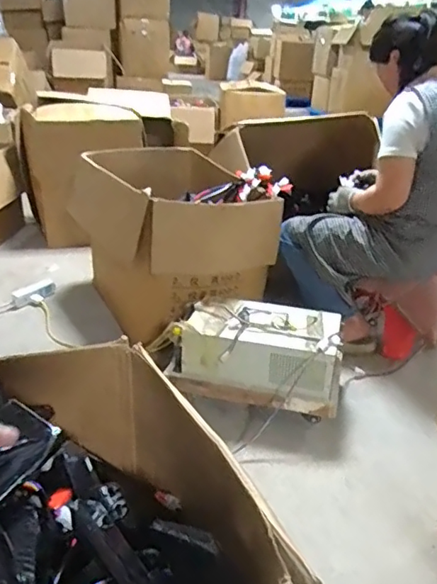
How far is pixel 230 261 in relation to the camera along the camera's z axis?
160.3 cm

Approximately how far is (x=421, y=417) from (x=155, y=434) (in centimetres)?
91.8

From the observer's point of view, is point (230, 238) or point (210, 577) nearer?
point (210, 577)

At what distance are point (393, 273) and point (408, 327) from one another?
0.183 m

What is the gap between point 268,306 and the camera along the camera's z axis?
4.846ft

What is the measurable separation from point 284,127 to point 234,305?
1.078 meters

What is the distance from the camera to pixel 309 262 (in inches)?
64.36

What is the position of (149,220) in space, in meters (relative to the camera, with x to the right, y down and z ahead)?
(-0.192, -0.198, 1.499)

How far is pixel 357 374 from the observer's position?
1.607 m

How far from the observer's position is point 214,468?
841 mm

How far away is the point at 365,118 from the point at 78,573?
204.4 centimetres

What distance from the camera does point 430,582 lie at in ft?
3.254

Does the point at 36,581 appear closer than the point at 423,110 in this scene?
Yes

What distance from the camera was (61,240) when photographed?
246.0 cm

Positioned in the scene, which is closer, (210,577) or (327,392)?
(210,577)

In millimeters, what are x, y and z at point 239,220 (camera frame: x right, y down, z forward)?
(62, -208, 1550)

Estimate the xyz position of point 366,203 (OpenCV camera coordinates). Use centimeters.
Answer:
(44.4, -26.5, 159.6)

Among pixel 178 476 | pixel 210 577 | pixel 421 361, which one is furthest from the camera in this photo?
pixel 421 361

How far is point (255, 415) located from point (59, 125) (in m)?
1.663

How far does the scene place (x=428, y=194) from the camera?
60.83 inches

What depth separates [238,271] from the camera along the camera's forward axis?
164.7 cm

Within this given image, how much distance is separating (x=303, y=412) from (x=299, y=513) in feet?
0.816

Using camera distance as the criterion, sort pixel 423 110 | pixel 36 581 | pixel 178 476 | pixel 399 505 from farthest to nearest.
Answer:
1. pixel 423 110
2. pixel 399 505
3. pixel 178 476
4. pixel 36 581
